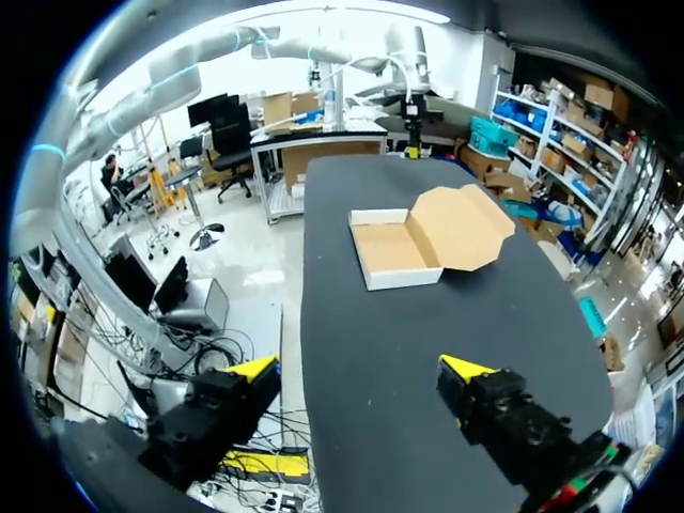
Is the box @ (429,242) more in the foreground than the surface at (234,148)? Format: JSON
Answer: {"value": true}
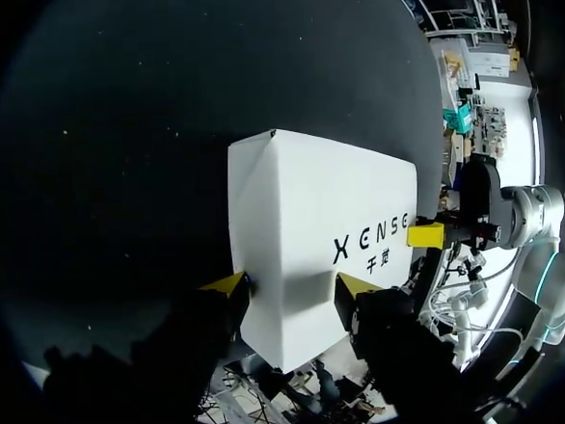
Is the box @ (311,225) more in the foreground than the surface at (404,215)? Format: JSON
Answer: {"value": true}
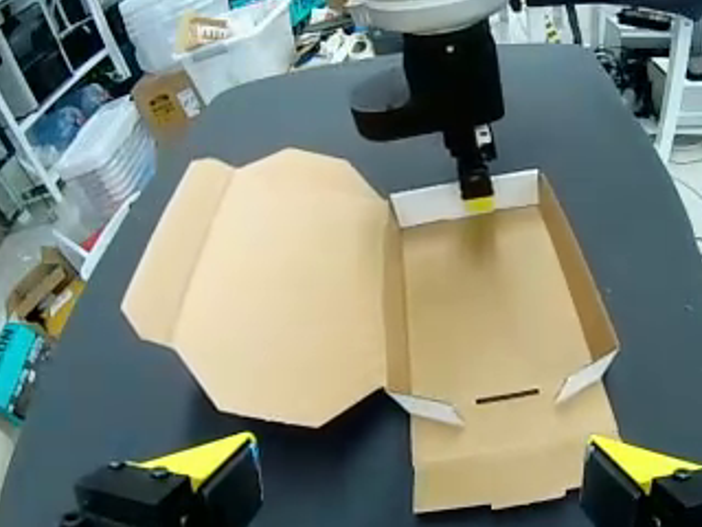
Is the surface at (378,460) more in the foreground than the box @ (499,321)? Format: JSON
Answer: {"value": true}
